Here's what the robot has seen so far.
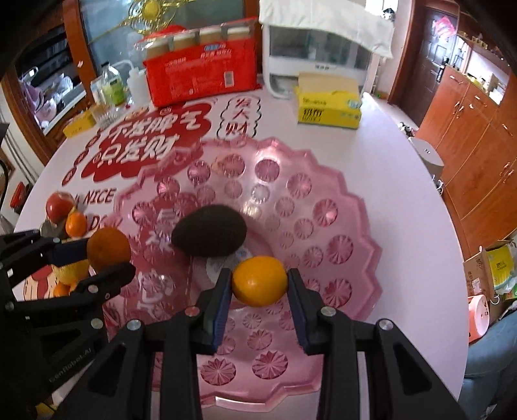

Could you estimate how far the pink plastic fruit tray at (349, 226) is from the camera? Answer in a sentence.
The image puts the pink plastic fruit tray at (349, 226) at a depth of 17.6 centimetres.

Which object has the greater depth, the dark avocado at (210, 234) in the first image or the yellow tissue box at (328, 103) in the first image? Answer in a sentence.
Comparing the yellow tissue box at (328, 103) in the first image and the dark avocado at (210, 234) in the first image, the more distant object is the yellow tissue box.

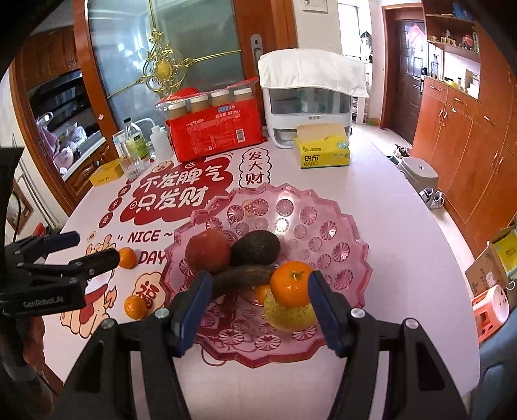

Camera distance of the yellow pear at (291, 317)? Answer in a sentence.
The scene depth at the yellow pear at (291, 317) is 17.7 centimetres.

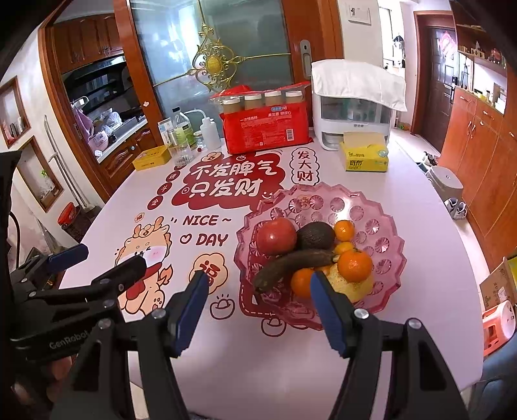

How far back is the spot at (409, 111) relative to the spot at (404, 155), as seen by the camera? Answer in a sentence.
Compared with the spot at (404, 155), the spot at (409, 111) is farther from the lens by 148.7 centimetres.

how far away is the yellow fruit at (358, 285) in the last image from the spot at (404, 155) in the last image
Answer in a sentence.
The segment joining the spot at (404, 155) in the last image and the yellow fruit at (358, 285) in the last image has a length of 58.5 centimetres.

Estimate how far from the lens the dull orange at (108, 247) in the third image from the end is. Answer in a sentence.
The dull orange at (108, 247) in the third image from the end sits 11.3 centimetres from the camera.

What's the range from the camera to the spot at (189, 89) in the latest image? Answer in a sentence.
The scene depth at the spot at (189, 89) in the latest image is 65.6 centimetres.

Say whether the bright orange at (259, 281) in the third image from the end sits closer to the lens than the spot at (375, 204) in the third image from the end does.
yes

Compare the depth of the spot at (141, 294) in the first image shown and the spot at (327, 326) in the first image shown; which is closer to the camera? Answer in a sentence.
Of the spot at (327, 326) in the first image shown and the spot at (141, 294) in the first image shown, the one nearer the lens is the spot at (327, 326) in the first image shown.

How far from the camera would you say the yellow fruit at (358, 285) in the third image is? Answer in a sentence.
The z-distance from the camera to the yellow fruit at (358, 285) in the third image is 21.9 centimetres.

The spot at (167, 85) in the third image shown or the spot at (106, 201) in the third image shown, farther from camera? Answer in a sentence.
Comparing how far the spot at (167, 85) in the third image shown and the spot at (106, 201) in the third image shown are from the camera, the farther is the spot at (106, 201) in the third image shown.

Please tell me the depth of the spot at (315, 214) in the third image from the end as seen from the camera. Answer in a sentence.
Judging by eye, the spot at (315, 214) in the third image from the end is 20.5 centimetres from the camera.

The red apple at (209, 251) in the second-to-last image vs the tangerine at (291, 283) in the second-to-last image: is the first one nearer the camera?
no

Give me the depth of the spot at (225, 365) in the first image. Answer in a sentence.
The depth of the spot at (225, 365) in the first image is 13.0 centimetres.

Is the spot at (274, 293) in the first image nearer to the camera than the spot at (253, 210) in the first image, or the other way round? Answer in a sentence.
Of the spot at (253, 210) in the first image and the spot at (274, 293) in the first image, the one in front from the camera's view is the spot at (274, 293) in the first image.

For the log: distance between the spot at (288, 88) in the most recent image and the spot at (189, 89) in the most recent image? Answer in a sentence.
The vector from the spot at (288, 88) in the most recent image to the spot at (189, 89) in the most recent image has a length of 42.9 centimetres.

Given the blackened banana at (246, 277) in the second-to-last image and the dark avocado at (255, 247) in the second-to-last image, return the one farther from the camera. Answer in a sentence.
Measured from the camera, the farther of the blackened banana at (246, 277) in the second-to-last image and the dark avocado at (255, 247) in the second-to-last image is the dark avocado.

